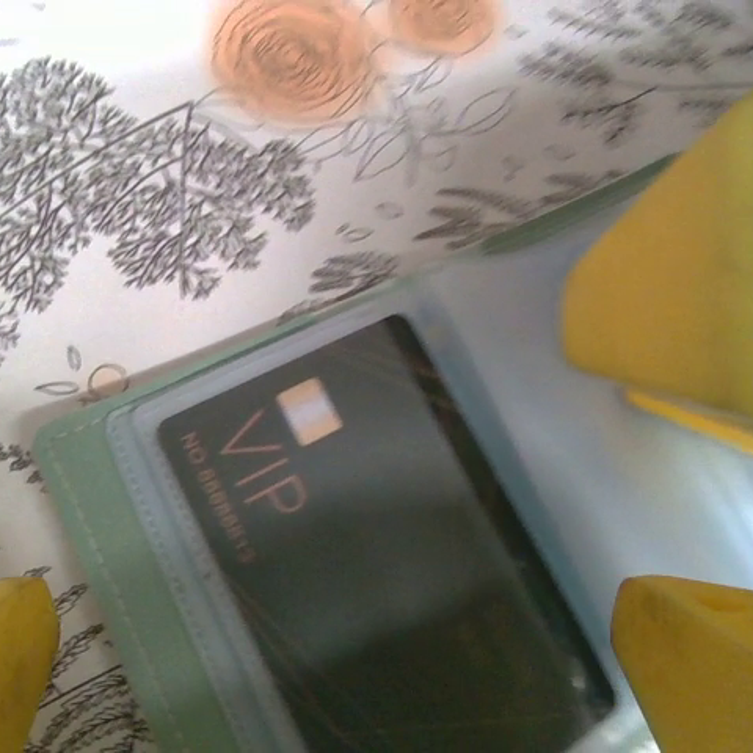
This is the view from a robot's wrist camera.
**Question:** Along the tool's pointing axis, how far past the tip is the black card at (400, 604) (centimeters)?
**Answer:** I'd say 1.1 cm.

